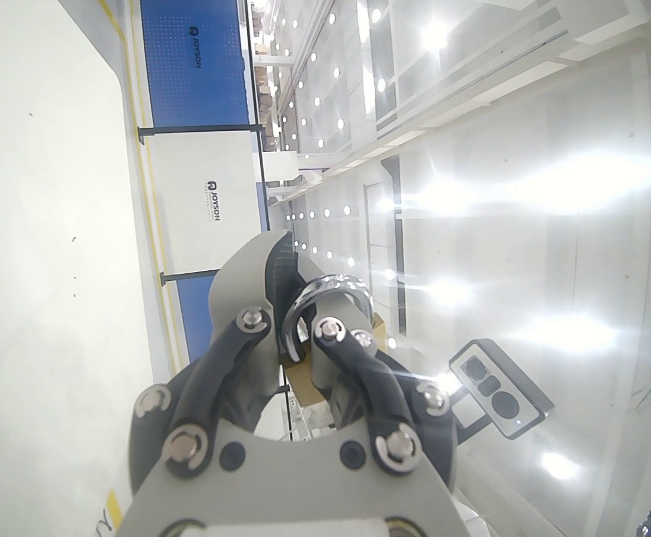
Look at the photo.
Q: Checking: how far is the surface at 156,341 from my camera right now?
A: Close to 2.62 metres.
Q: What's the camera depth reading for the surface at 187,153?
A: 2.62 metres from the camera.
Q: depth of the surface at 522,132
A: It's about 3.15 metres away.
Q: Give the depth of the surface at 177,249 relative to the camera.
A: It's 2.77 metres away.
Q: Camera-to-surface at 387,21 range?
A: That's 4.68 metres.
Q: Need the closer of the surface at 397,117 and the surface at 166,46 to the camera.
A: It looks like the surface at 166,46 is nearer.
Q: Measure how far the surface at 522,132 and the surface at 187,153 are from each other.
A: The distance is about 3.57 metres.
